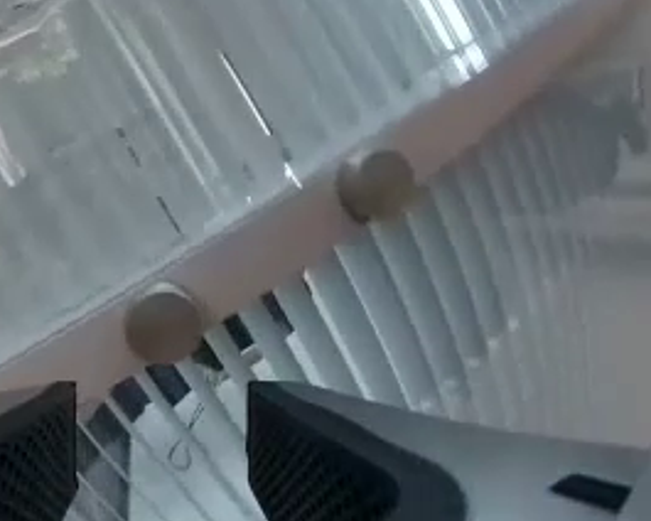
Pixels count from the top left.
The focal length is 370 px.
The spot at pixel (315,357) is at a depth of 217 millimetres.
The real-world distance between the spot at pixel (241,244) and the spot at pixel (293,342) is approximately 78 millimetres.
The range from the camera to the spot at pixel (492,323) is 293 millimetres.
Of the spot at pixel (210,507) and the spot at pixel (241,244), nearest the camera position is the spot at pixel (241,244).
The camera sees the spot at pixel (438,195) at a depth of 237 millimetres.
The scene depth at the spot at pixel (293,342) is 206 millimetres.
